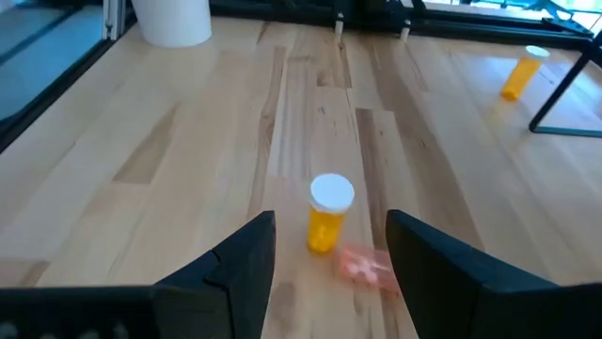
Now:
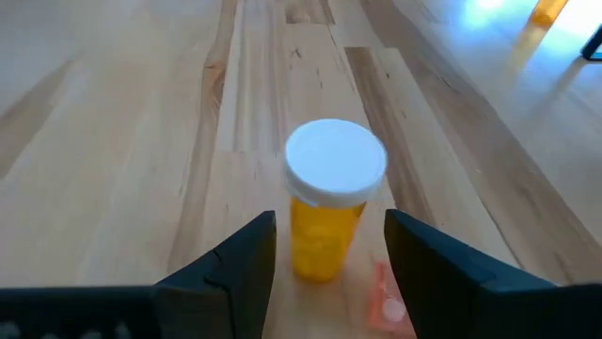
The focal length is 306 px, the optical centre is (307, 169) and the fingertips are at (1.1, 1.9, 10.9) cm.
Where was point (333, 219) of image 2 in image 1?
[328, 219]
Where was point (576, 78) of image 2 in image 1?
[520, 145]
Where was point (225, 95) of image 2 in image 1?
[273, 138]
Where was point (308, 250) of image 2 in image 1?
[316, 235]
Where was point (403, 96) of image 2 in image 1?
[389, 149]
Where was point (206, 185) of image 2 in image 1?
[261, 196]
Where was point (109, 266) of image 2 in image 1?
[209, 238]
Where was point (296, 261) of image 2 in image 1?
[309, 241]
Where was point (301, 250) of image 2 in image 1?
[312, 236]
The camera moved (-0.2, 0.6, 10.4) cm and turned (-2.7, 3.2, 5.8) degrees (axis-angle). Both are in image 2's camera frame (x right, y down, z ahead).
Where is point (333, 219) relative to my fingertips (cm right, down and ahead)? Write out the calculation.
Same point in image 1: (328, 219)
Lens distortion: small, but the point shifts too little to triangulate reliably
Estimated depth ≈ 8.3 cm
Right of the camera = (x − centre x) × depth / focal length = (333 − 307) × 8.3 / 306 = 0.7 cm
Down from the camera = (y − centre y) × depth / focal length = (219 − 169) × 8.3 / 306 = 1.4 cm
Offset = (right, down, depth) − fingertips = (0.7, 1.4, 8.3) − (1.1, 1.9, 10.9) = (-0.4, -0.5, -2.6) cm
Is that point where the fingertips would close? maybe
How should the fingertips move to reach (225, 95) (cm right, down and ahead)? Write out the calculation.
Same point in image 1: (273, 138)
Lens distortion: small
Without the rotation = (273, 138) rotated by (2.7, -3.2, -5.8) degrees = (252, 128)
Disparity in y = 128 − 95 = 33 px
Pixels from centre = 128 − 169 = -41 px
Depth = (focal length × move down − pixels from centre × move ahead) / disparity = (306 × 0.6 − (-41) × 10.4) / 33 = (183.6 − (-426.4)) / 33 = 610 / 33 = 18.5 cm
Right of the camera = (x − centre x) × depth / focal length = (225 − 307) × 18.5 / 306 = -5.0 cm
Down from the camera = (y − centre y) × depth / focal length = (95 − 169) × 18.5 / 306 = -4.5 cm
Offset = (right, down, depth) − fingertips = (-5.0, -4.5, 18.5) − (1.1, 1.9, 10.9) = (-6.1, -6.4, 7.6) cm
Is that point where the fingertips would close? no
